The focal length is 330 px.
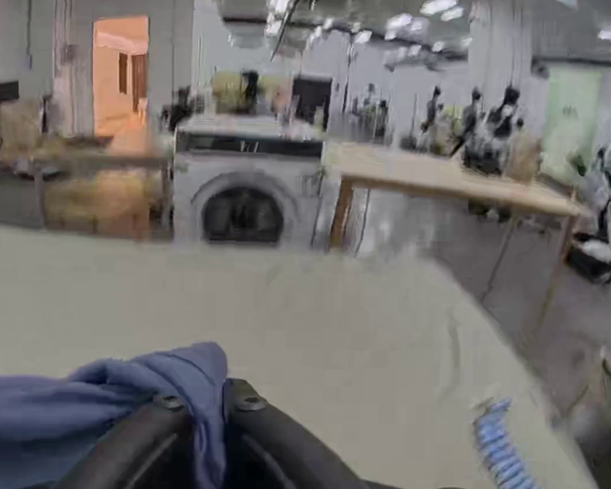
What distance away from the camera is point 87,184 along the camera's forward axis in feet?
5.552

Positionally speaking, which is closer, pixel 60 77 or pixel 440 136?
pixel 60 77

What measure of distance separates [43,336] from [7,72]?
603.7 centimetres

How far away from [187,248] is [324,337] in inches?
19.05

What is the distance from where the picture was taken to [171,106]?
238.3 cm

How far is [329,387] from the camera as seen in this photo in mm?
545

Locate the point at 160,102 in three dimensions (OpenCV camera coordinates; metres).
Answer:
(-2.549, -2.647, 5.345)

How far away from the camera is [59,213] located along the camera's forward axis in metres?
1.276

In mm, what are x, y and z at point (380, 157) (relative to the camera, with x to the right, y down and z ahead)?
(408, -446, 1720)

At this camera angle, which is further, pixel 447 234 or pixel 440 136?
pixel 440 136

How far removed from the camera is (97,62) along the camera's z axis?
4790 millimetres

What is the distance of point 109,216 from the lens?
134.3 cm

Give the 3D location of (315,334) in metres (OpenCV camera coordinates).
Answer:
(0.026, 0.179, 0.663)

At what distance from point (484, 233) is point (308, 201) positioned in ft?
9.085

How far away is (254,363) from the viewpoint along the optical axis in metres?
0.560

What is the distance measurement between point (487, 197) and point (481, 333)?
87.3cm

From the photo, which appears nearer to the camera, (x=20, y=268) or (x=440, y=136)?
(x=20, y=268)

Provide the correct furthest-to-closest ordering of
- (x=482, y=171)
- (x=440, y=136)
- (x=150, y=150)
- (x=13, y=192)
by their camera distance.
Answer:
1. (x=440, y=136)
2. (x=13, y=192)
3. (x=482, y=171)
4. (x=150, y=150)

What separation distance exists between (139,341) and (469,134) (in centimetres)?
537.3

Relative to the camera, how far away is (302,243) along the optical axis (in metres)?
1.433

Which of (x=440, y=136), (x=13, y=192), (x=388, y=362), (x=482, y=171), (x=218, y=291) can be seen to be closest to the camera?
(x=388, y=362)

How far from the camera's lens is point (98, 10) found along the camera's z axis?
4.263m

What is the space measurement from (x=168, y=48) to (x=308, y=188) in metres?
5.400
